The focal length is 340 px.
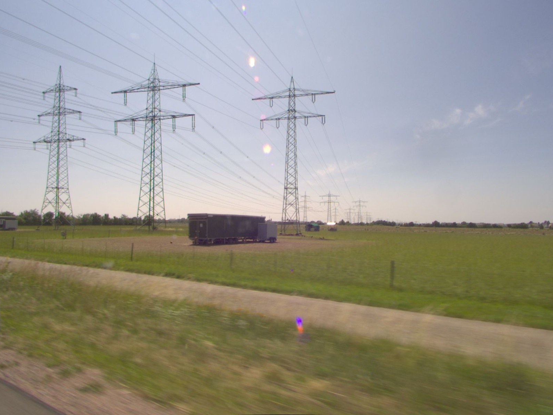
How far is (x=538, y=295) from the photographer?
12.1 meters

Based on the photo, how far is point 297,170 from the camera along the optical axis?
72.0 meters

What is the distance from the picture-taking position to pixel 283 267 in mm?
17979

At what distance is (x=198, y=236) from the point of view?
3888 centimetres

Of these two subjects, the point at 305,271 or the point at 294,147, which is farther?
the point at 294,147

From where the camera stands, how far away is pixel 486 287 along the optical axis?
43.7 feet

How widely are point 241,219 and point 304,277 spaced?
29229mm

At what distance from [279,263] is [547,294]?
12.2 metres

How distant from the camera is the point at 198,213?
127ft

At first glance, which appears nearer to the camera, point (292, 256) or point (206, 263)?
point (206, 263)

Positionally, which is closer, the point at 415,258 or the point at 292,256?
the point at 415,258

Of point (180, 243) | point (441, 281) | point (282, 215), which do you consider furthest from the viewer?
point (282, 215)

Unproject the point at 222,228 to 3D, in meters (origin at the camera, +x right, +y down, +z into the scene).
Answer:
(-6.42, 2.39, 40.35)

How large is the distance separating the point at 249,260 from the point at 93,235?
38.9 m

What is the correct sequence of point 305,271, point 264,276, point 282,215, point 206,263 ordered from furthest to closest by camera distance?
1. point 282,215
2. point 206,263
3. point 305,271
4. point 264,276

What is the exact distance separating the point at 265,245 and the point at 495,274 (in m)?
25.0

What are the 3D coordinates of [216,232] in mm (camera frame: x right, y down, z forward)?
(-6995, 2810, 39331)

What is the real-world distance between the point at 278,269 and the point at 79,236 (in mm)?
42358

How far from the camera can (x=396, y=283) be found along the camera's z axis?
14.1 metres

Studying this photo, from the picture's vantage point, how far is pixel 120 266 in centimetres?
1743

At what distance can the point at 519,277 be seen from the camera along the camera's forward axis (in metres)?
15.7

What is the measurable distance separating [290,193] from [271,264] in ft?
176

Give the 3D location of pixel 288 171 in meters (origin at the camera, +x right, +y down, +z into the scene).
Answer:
(2.51, -7.43, 72.83)
